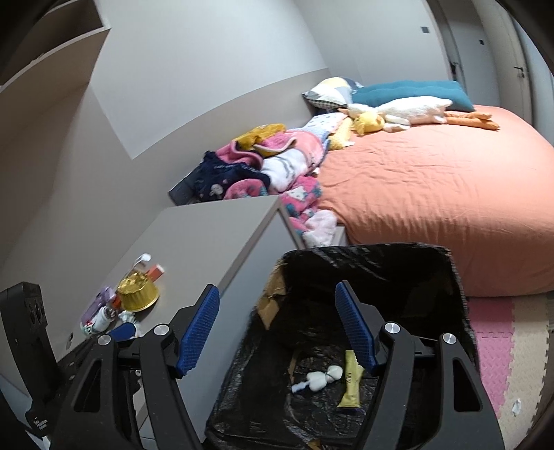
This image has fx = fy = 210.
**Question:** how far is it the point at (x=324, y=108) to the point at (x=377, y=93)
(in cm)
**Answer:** approximately 47 cm

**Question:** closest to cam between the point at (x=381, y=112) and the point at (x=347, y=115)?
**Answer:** the point at (x=381, y=112)

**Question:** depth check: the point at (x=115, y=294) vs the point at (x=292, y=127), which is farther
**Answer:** the point at (x=292, y=127)

